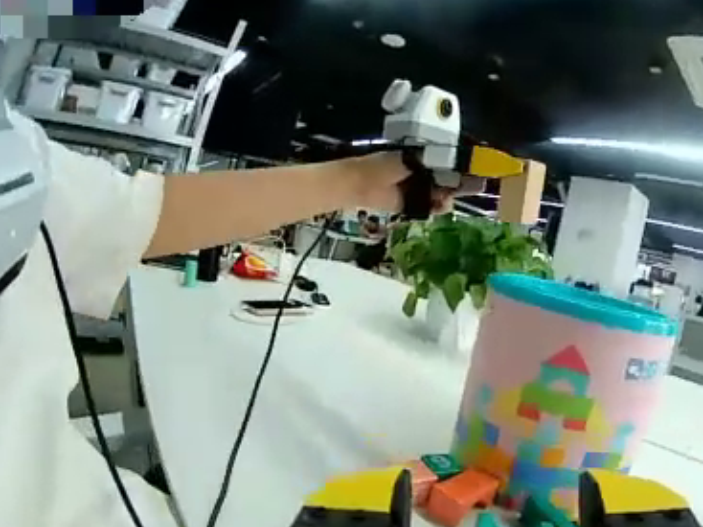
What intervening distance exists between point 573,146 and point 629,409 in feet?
16.335

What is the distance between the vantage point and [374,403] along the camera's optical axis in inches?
20.05

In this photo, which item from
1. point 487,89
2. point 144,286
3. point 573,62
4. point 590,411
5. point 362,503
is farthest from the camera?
point 487,89

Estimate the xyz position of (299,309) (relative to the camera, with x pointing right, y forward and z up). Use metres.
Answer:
(-0.122, 0.921, -0.103)

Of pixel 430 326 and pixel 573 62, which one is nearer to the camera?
pixel 430 326

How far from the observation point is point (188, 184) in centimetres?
40.2

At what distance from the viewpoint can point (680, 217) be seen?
4309 mm

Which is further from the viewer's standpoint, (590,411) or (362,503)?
(590,411)

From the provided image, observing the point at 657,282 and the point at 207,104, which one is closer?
the point at 207,104

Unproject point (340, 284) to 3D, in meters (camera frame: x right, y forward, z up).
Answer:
(-0.042, 1.451, -0.075)

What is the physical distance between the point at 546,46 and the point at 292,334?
3.029 m

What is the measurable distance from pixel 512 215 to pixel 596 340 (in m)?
0.136

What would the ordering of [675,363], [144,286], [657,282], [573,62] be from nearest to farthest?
[144,286] < [675,363] < [573,62] < [657,282]

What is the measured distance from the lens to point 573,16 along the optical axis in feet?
6.769

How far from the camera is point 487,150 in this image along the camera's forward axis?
1.105 feet

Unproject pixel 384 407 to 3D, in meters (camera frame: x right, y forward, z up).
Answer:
(0.036, 0.502, -0.187)

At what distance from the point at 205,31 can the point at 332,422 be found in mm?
4607

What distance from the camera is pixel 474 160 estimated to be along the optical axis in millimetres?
344

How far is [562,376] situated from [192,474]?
0.323 metres

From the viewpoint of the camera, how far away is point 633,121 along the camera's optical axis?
118.06 inches

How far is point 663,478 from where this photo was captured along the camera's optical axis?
1.065 feet

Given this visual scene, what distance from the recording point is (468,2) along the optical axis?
2.434m

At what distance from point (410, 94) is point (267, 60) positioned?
15.581ft
